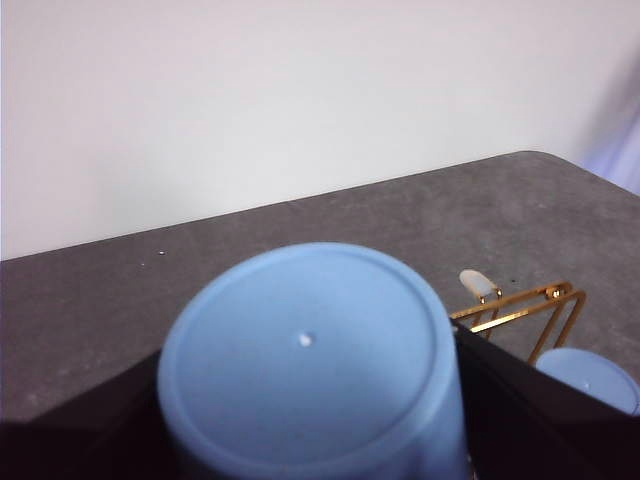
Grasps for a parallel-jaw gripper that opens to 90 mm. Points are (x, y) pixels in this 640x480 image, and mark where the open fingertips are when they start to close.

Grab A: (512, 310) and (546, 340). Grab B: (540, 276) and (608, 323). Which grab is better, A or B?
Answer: A

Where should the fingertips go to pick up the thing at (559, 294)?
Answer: [[454, 312], [533, 362]]

